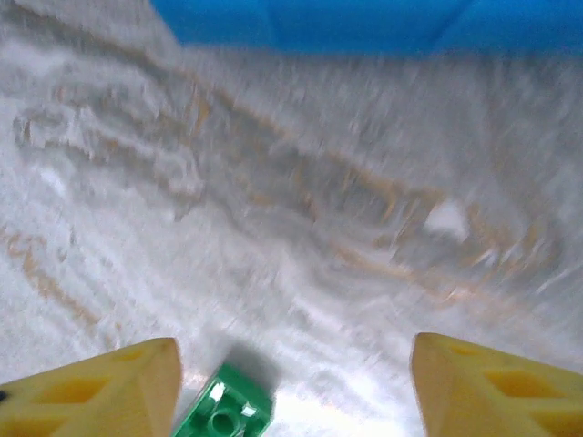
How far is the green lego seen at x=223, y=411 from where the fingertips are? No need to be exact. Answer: around 9 centimetres
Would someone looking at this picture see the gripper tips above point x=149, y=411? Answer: yes
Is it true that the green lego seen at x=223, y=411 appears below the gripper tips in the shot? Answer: yes
